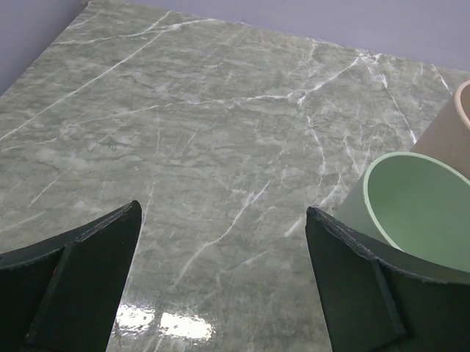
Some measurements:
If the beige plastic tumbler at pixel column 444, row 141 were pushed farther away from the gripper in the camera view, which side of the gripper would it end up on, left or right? right
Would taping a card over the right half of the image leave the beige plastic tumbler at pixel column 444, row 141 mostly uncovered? no
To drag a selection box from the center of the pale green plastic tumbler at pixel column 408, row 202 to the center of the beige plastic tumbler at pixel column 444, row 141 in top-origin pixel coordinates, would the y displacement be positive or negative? negative
